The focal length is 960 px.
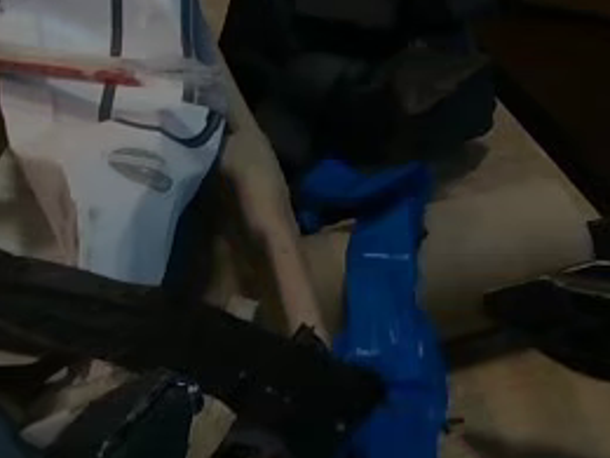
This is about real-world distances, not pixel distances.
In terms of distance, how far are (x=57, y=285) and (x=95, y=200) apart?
36 mm

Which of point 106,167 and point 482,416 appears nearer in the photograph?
point 106,167

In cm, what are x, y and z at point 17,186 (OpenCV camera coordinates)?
(-7.9, -1.2, 26.9)

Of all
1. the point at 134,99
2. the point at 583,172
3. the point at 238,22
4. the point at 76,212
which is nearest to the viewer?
the point at 76,212

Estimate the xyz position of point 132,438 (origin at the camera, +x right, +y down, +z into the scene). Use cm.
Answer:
(-1.6, 1.9, 8.8)

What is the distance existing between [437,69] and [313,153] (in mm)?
46

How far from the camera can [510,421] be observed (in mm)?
247

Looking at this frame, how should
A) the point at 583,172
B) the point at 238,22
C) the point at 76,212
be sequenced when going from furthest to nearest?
the point at 583,172 → the point at 238,22 → the point at 76,212

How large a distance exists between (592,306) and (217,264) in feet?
0.304

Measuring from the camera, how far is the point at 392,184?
0.242m

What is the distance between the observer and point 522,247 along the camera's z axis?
25.9cm

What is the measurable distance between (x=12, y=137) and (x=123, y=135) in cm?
2.5

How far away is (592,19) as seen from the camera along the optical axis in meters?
0.471

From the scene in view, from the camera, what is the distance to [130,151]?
8.41 inches

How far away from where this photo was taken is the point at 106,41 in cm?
24.7

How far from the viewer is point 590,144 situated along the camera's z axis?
0.385 metres

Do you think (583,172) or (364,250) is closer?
(364,250)

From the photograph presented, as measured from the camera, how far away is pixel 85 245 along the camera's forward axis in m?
0.185

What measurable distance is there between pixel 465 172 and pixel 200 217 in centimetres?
12.3

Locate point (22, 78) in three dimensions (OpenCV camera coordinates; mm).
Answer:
(-68, -36, 236)

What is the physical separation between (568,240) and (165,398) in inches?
7.39

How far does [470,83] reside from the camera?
0.285 m

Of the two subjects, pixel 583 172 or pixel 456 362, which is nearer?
pixel 456 362
